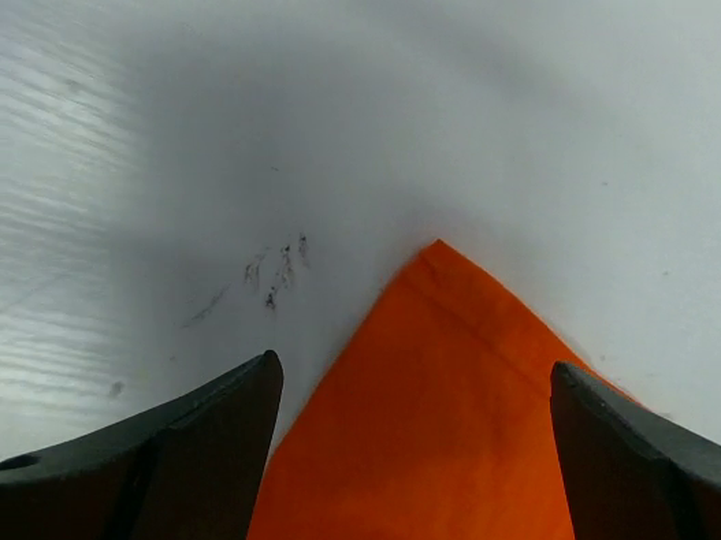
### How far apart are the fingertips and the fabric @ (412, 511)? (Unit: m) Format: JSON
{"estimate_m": 0.081}

